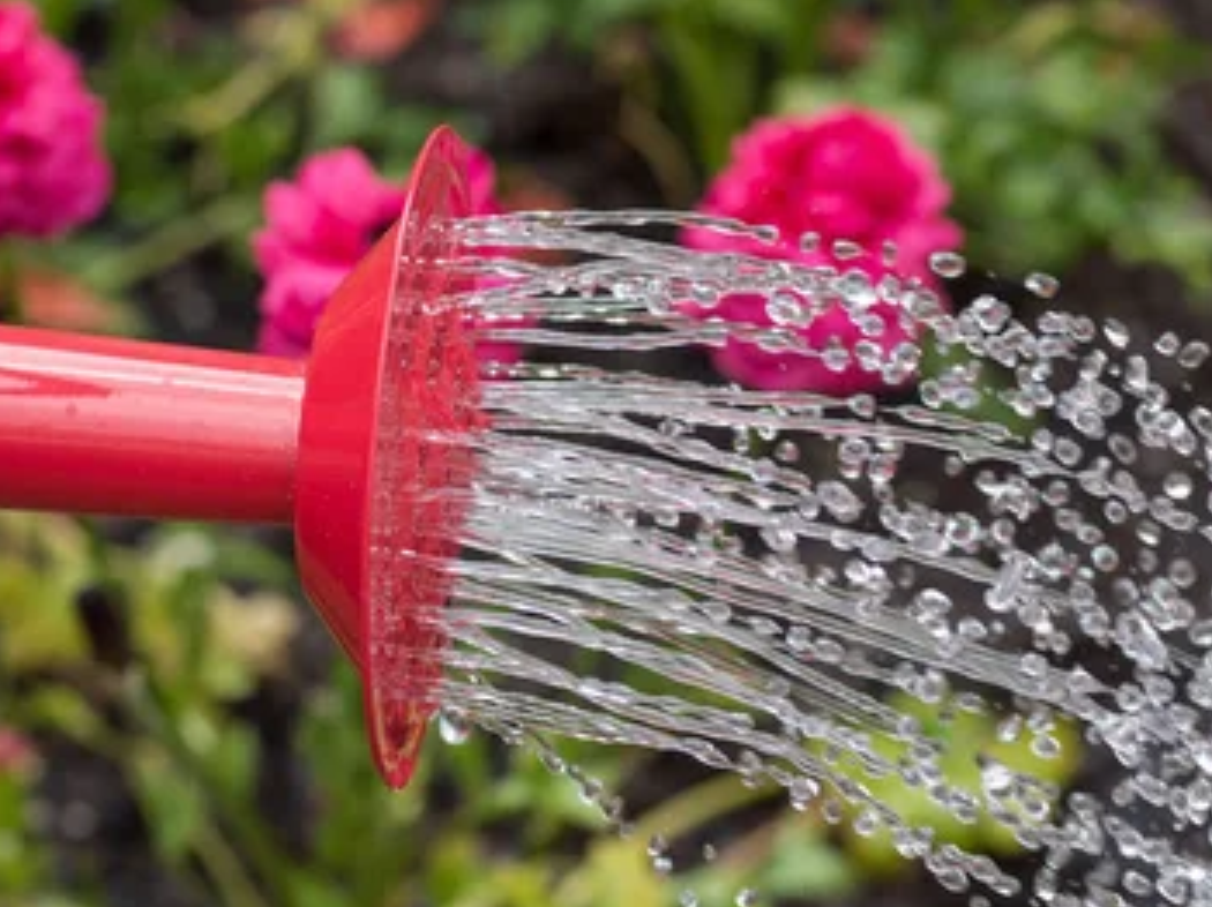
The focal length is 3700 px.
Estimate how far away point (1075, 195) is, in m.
0.91
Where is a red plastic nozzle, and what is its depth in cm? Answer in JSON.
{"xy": [393, 462], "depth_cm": 56.5}
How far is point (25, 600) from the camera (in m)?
0.88
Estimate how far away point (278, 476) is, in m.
0.57
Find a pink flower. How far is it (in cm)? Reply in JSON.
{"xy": [829, 209], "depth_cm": 68.7}
